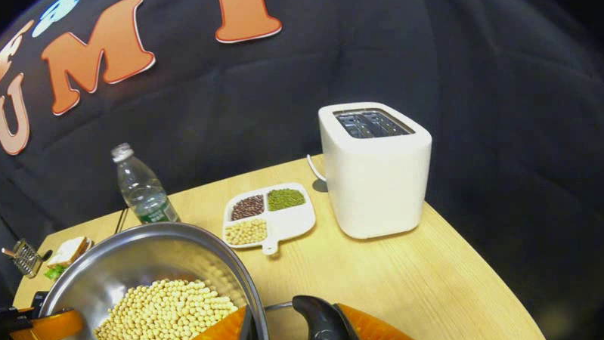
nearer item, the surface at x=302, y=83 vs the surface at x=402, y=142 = surface at x=402, y=142
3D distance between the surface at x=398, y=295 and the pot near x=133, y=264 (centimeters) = 31
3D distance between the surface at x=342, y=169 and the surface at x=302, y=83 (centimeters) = 41
